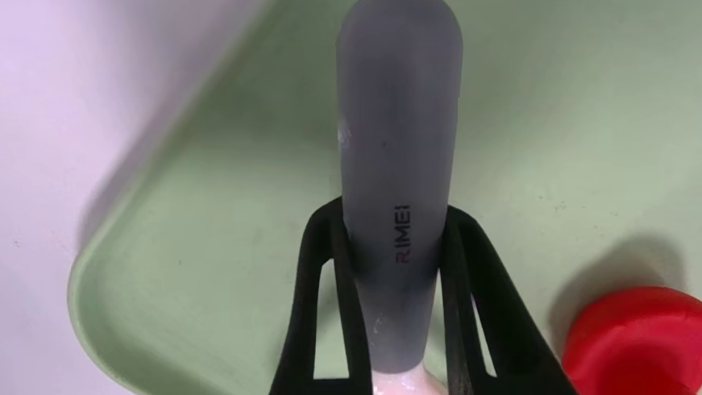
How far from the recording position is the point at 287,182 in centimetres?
15.0

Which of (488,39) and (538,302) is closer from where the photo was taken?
(488,39)

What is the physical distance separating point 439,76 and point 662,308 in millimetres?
105

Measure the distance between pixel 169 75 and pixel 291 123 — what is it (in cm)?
3.5

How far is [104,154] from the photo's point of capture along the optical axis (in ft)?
0.485

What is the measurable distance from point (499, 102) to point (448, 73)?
0.057 m

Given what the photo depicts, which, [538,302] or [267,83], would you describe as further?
[538,302]

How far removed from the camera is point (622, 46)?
141 mm

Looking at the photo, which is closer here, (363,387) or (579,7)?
(363,387)

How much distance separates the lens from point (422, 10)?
0.089 metres

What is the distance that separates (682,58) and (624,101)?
0.018 m

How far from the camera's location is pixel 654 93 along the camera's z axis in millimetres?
146

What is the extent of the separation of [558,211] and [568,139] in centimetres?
2.2

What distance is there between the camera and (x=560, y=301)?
0.166 metres

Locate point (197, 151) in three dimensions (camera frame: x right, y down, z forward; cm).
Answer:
(-4.3, -1.2, 14.6)

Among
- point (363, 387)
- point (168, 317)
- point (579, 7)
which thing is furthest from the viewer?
point (168, 317)

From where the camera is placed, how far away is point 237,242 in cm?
15.5

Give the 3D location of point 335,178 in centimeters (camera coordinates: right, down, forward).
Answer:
(-0.4, -0.5, 15.0)

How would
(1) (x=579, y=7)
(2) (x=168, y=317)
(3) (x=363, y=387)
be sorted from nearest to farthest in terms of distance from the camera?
(3) (x=363, y=387), (1) (x=579, y=7), (2) (x=168, y=317)

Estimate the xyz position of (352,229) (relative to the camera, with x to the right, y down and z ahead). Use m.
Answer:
(0.000, 0.007, 0.115)

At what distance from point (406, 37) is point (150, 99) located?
85 mm

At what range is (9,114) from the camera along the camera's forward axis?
143 millimetres

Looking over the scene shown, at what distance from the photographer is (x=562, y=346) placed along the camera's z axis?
6.78 inches
